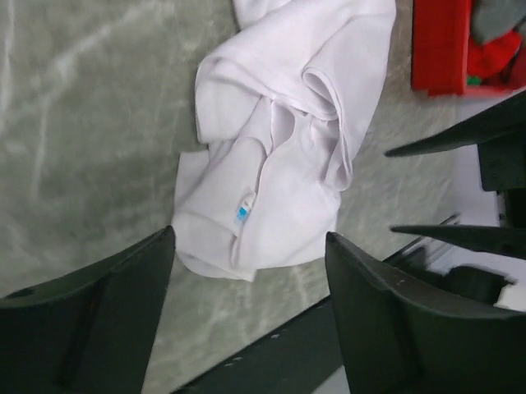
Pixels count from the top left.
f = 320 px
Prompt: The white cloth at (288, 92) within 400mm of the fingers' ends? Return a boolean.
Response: true

